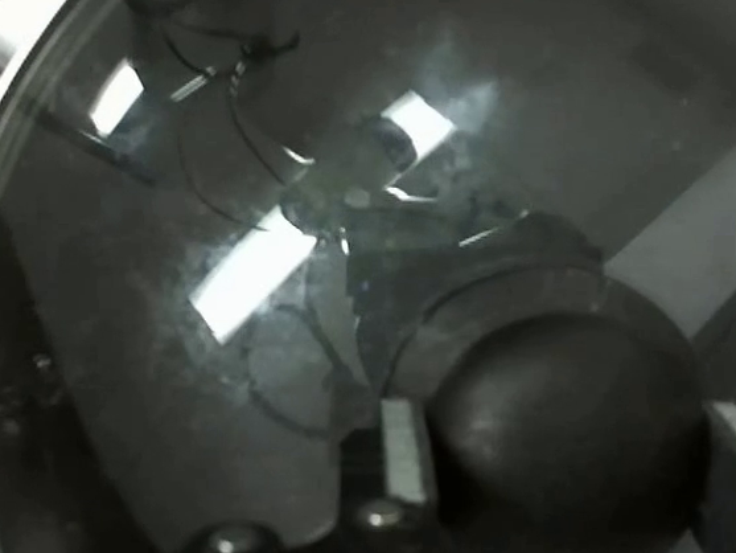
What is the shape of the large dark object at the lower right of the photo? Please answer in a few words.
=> Rounded, like a dome.
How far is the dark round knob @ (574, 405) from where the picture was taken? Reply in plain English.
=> Roughly 145 mm.
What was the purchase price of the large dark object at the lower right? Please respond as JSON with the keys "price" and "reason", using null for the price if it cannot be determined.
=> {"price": null, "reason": "The photo does not show what the object cost."}
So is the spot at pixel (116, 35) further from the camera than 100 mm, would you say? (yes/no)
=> Yes
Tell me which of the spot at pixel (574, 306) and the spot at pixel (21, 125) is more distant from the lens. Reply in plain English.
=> The spot at pixel (21, 125) lies farther out.
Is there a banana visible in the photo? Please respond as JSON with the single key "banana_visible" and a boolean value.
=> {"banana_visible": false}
